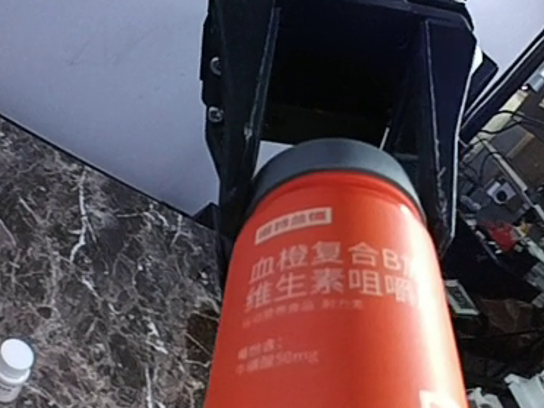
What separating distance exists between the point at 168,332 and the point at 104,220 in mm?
181

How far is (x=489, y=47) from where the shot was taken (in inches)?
30.86

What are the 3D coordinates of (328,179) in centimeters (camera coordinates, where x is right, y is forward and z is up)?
(1.3, 11.5, 0.6)

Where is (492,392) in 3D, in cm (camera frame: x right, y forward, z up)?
(50.0, 103.5, -44.9)

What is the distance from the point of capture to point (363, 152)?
124 mm

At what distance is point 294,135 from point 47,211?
0.488 metres

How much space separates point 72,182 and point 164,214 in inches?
6.19

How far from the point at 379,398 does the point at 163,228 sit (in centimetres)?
68.6

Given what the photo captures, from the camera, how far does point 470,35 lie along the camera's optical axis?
0.157 metres

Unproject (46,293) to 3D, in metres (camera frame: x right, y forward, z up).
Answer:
(-0.244, 0.501, -0.098)

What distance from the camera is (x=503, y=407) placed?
0.997 meters

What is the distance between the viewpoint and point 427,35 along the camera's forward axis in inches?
6.11

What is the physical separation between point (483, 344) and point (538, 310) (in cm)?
73.9

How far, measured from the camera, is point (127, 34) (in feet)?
2.257

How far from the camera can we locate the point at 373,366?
74mm

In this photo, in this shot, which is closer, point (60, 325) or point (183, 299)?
point (60, 325)

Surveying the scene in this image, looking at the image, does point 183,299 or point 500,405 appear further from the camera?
point 500,405

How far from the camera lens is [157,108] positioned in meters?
0.767

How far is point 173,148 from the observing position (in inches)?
32.06

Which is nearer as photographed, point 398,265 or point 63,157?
point 398,265

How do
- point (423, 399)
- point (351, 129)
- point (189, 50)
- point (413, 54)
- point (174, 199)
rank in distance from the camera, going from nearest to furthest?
point (423, 399)
point (413, 54)
point (351, 129)
point (189, 50)
point (174, 199)

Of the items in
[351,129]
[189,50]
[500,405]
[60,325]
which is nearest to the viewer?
[351,129]

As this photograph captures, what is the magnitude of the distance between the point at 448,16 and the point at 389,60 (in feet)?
0.090
